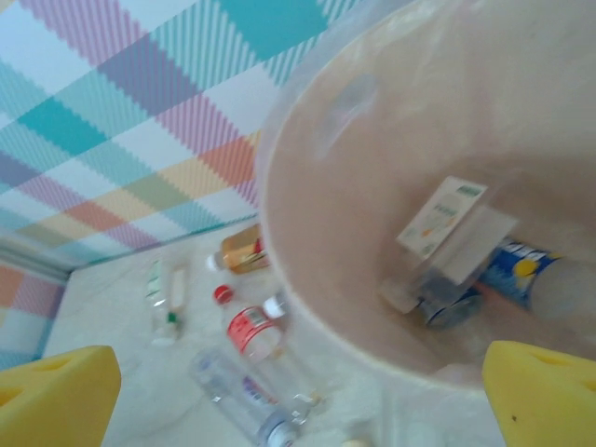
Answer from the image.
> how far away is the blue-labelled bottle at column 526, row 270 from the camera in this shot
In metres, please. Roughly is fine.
approximately 0.31 metres
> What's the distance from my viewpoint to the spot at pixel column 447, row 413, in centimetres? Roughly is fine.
approximately 15 centimetres
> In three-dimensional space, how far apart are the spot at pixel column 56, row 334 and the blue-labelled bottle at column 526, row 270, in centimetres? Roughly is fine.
approximately 91 centimetres
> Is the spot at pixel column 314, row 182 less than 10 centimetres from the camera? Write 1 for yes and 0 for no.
0
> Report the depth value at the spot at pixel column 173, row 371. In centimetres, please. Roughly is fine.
approximately 60 centimetres
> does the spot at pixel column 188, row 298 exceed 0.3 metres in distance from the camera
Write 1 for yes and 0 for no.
1
